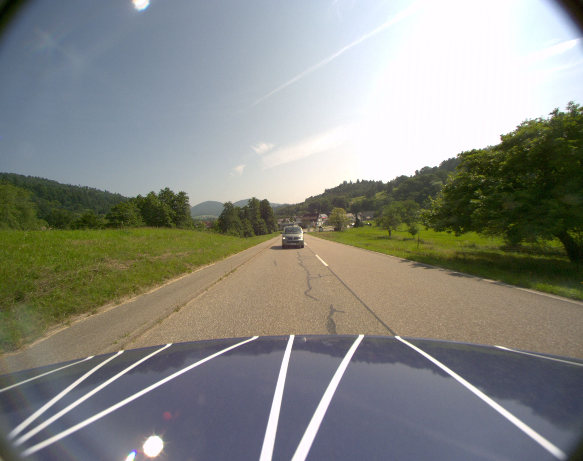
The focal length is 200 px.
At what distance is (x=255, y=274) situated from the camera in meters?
8.07

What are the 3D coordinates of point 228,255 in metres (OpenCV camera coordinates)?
(-3.91, 1.39, 12.42)

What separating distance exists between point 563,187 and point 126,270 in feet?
47.7

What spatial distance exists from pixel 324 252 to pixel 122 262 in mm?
10822

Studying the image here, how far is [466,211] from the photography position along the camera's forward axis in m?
8.41

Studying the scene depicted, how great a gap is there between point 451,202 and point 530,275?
143 inches

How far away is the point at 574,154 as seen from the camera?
6.48 m

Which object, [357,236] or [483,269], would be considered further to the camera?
[357,236]

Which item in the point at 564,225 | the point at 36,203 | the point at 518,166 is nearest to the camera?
the point at 564,225

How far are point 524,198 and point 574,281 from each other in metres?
2.63

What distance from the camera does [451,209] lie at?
365 inches

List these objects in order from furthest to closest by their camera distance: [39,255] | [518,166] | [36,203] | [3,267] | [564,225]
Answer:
[36,203] → [518,166] → [564,225] → [39,255] → [3,267]

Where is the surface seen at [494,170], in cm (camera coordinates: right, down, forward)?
(937, -287, 950)

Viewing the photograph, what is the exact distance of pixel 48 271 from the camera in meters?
4.63

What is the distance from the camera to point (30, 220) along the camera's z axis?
174 feet

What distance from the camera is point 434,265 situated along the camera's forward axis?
325 inches

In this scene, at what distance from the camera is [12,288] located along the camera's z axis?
3852 mm

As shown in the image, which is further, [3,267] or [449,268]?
[449,268]

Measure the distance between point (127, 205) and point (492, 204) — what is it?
67761 millimetres

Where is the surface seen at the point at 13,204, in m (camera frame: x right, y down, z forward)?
(-65.58, -6.56, 48.04)

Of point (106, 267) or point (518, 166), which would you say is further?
point (518, 166)

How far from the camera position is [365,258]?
11.0 m

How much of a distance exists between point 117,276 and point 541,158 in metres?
14.0
